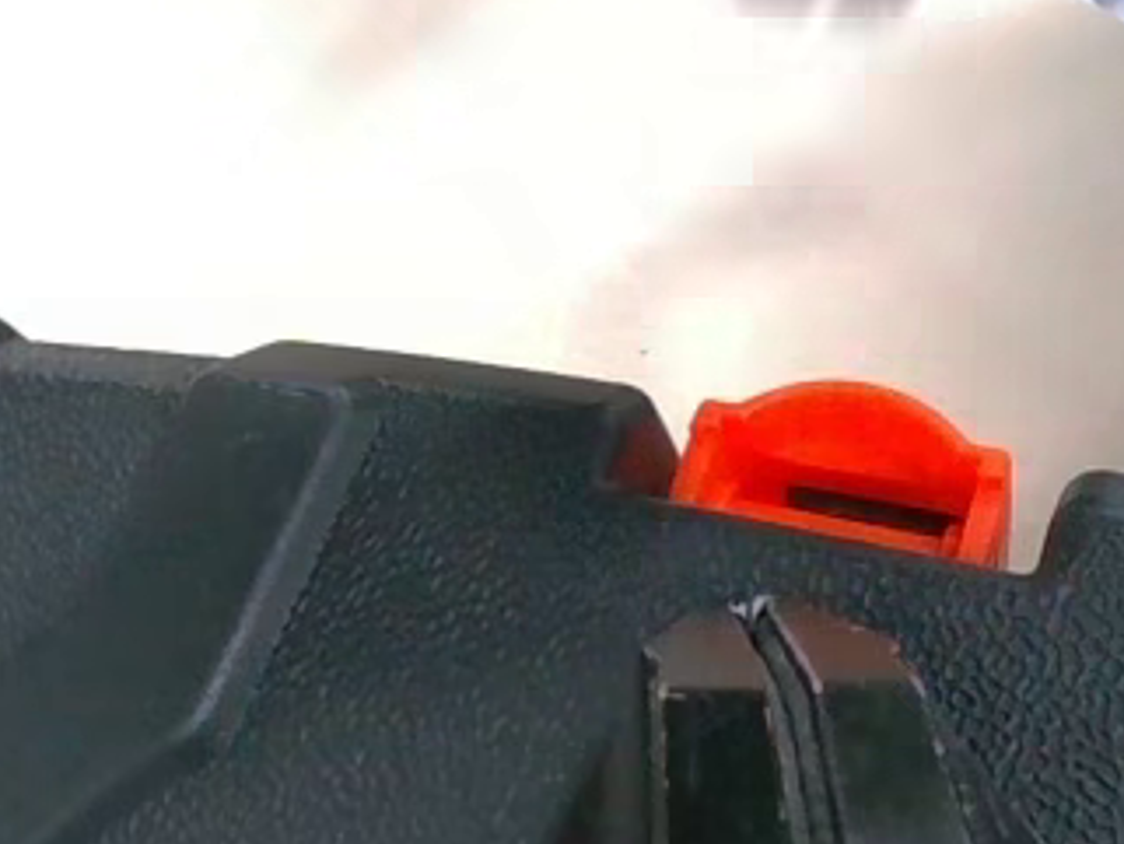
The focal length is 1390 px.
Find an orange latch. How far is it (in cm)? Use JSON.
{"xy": [863, 464], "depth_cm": 13.1}
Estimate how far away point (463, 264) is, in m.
0.197
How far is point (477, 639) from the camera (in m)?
0.109
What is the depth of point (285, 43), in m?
0.225
